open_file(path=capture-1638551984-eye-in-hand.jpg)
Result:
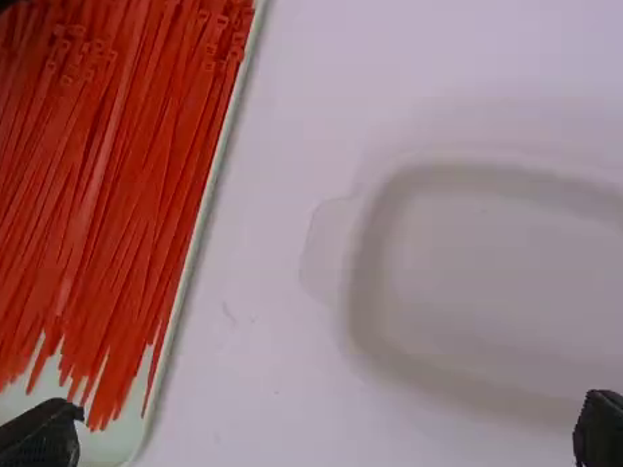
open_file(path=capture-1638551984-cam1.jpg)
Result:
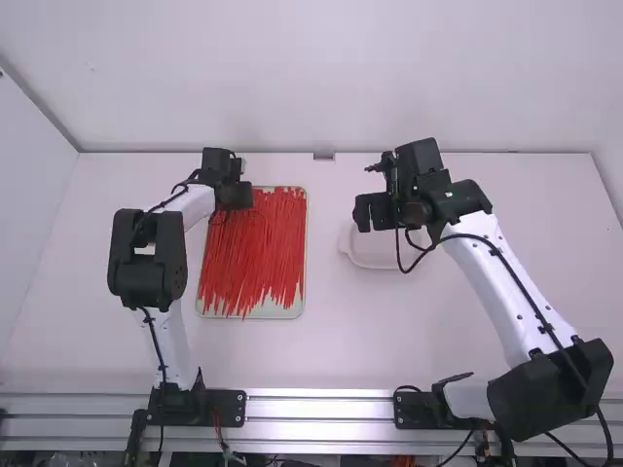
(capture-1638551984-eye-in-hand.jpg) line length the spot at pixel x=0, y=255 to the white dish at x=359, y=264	272 millimeters.
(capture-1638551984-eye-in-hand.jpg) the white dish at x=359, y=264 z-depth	307 millimeters.
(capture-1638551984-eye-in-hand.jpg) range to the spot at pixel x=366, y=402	328 millimeters.
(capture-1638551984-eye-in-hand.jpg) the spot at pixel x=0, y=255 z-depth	394 millimeters.
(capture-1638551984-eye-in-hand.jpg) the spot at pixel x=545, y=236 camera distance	309 millimeters.
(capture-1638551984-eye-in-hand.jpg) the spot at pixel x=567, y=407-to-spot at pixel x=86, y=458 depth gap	73 millimeters.
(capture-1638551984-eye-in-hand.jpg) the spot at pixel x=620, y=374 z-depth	291 millimeters.
